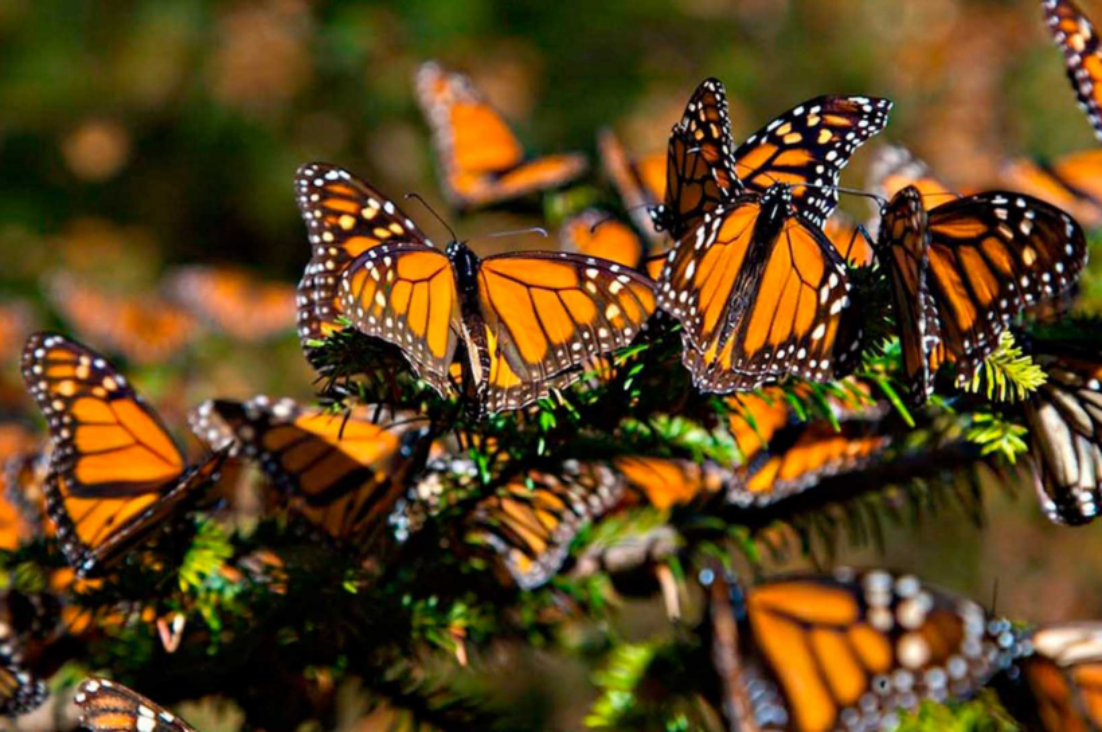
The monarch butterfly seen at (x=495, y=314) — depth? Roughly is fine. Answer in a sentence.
That's 0.57m.
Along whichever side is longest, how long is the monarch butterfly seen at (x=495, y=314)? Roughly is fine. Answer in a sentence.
I make the monarch butterfly seen at (x=495, y=314) about 0.09m.
